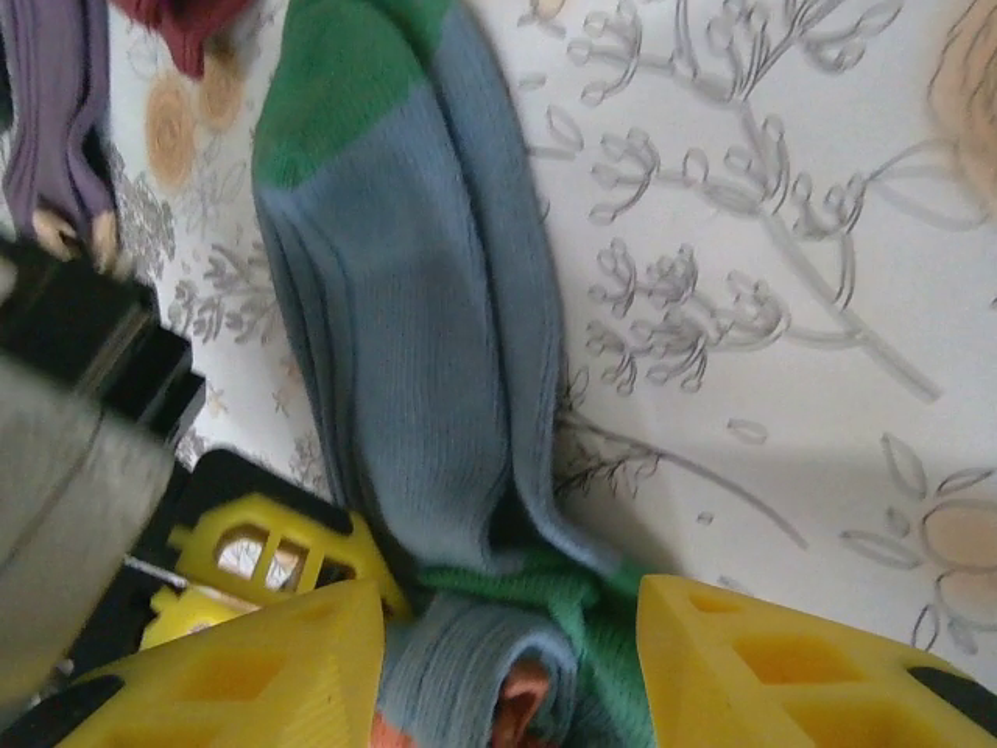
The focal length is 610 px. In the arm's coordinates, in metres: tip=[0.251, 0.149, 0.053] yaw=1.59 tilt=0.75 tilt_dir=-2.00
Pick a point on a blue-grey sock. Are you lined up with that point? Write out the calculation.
Blue-grey sock: at (421, 281)
Where the gripper would land, going straight down: (641, 521)
Error right in the image ≈ -0.048 m
Error up in the image ≈ 0.051 m
Image right, in the arm's axes = (cos(yaw), sin(yaw)) = (cos(1.59), sin(1.59)) = (-0.019, 1.000)
Image up, in the arm's axes = (-sin(yaw), cos(yaw)) = (-1.000, -0.019)
Move = error right * image right + error up * image up = -0.048 * (-0.019, 1.000) + 0.051 * (-1.000, -0.019) = (-0.050, -0.049) m
Goal = tip + move = (0.251, 0.149) + (-0.050, -0.049) = (0.201, 0.100) m
Distance to move = sqrt((-0.050)^2 + (-0.049)^2) = 0.070 m
Lined up (within 0.02 m)? 0.070 >= 0.02, so no
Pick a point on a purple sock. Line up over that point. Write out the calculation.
Purple sock: at (55, 109)
Where the gripper would land, going straight down: (641, 521)
Error right in the image ≈ -0.272 m
Error up in the image ≈ 0.131 m
Image right, in the arm's axes = (cos(yaw), sin(yaw)) = (cos(1.59), sin(1.59)) = (-0.019, 1.000)
Image up, in the arm's axes = (-sin(yaw), cos(yaw)) = (-1.000, -0.019)
Move = error right * image right + error up * image up = -0.272 * (-0.019, 1.000) + 0.131 * (-1.000, -0.019) = (-0.126, -0.274) m
Goal = tip + move = (0.251, 0.149) + (-0.126, -0.274) = (0.125, -0.125) m
Distance to move = sqrt((-0.126)^2 + (-0.274)^2) = 0.302 m
Lined up already (within 0.02 m)? 0.302 >= 0.02, so no
